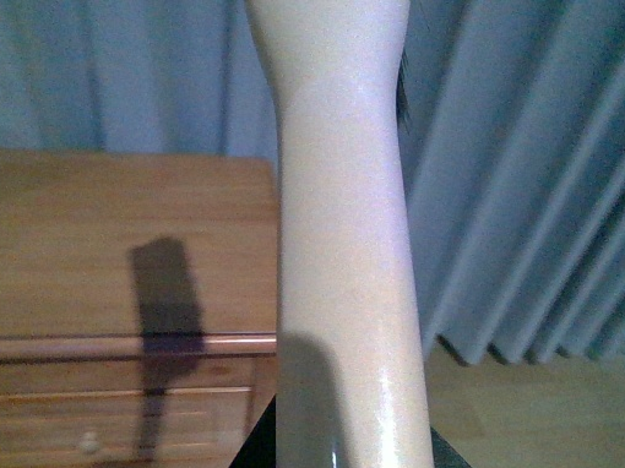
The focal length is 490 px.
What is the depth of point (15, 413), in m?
0.49
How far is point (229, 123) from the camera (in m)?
0.71
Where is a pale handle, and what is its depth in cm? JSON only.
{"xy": [344, 245], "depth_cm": 7.9}
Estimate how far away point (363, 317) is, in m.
0.07
